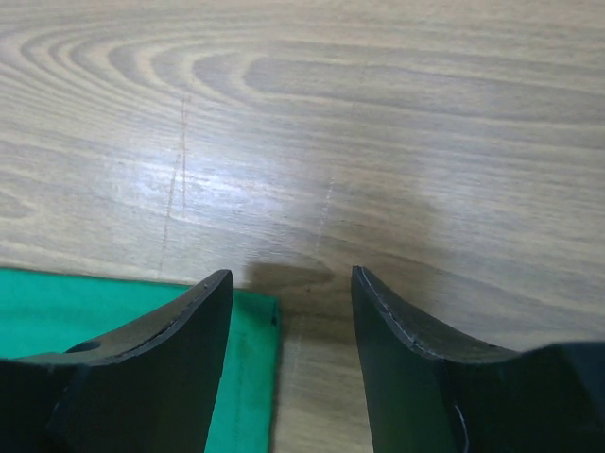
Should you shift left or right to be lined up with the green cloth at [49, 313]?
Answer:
left
